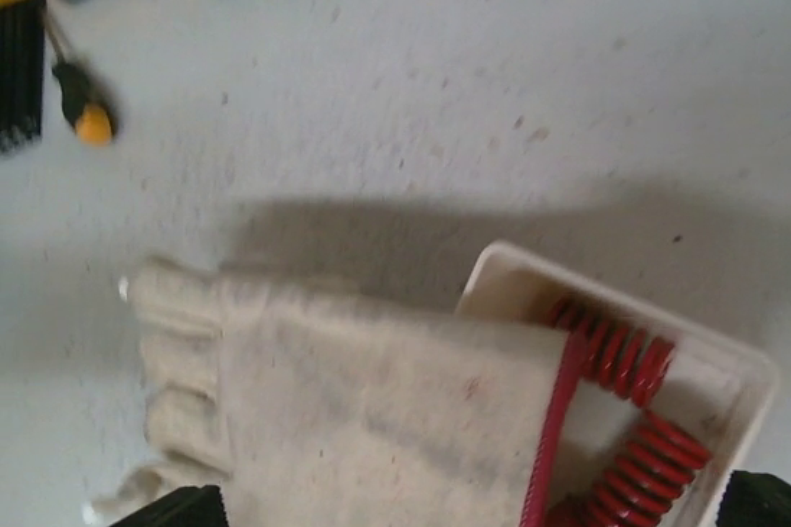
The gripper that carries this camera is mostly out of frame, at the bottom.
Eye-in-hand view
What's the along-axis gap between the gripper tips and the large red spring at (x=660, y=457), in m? 0.102 m
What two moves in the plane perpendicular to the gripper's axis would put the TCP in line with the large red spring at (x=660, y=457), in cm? 7.8 cm to the right, 7.7 cm down
